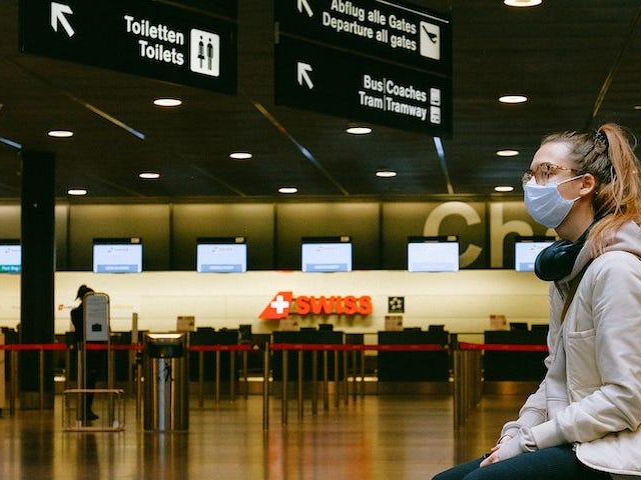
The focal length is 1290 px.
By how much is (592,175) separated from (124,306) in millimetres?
20111

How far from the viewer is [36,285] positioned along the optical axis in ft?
52.4

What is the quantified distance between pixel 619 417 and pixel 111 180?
17.0m

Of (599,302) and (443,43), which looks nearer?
(599,302)

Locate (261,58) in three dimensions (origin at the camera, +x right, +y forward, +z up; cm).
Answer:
(-45, 992, 140)

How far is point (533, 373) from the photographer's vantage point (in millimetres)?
18080

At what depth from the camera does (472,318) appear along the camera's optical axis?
22.0 meters

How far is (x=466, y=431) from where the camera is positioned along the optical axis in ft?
37.0

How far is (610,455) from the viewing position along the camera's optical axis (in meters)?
2.43

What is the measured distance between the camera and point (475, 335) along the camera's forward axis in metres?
21.9

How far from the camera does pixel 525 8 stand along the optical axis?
840 centimetres

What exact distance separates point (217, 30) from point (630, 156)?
360cm

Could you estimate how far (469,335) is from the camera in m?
21.9

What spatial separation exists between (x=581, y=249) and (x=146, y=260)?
20190 mm

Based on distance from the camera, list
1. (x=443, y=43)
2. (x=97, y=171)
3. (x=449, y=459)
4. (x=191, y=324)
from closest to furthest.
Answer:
(x=443, y=43) → (x=449, y=459) → (x=97, y=171) → (x=191, y=324)

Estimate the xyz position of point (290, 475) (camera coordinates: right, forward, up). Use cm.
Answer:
(-18, 771, -141)

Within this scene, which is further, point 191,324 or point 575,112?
point 191,324

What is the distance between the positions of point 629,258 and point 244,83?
869 cm

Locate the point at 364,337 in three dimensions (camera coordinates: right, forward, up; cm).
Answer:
(73, 2149, -163)

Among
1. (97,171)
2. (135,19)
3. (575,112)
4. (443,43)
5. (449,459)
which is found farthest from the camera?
(97,171)

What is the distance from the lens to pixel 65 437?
1081 cm

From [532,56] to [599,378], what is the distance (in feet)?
25.2

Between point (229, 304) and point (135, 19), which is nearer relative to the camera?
point (135, 19)
